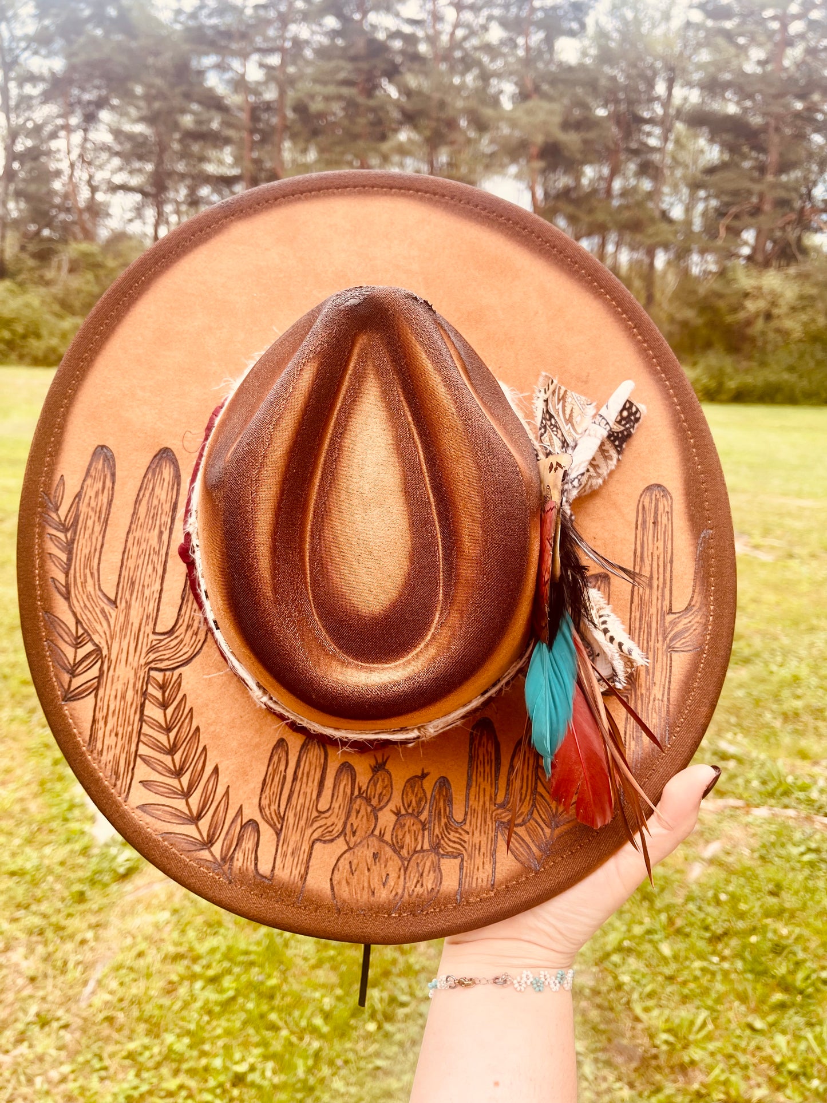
I need the width of the hat crown. Answer in millimetres.
~184mm
In the real world, how wide is the teal feather at x=552, y=691 in millimetres?
~21mm
How far apart are the teal feather at x=552, y=691 and the hat crown at x=371, y=515 in real space, point to point in millimetres?
~111mm
From where this photo was taken, how far away is the red feather at x=543, y=570 in millimetres?
~372mm
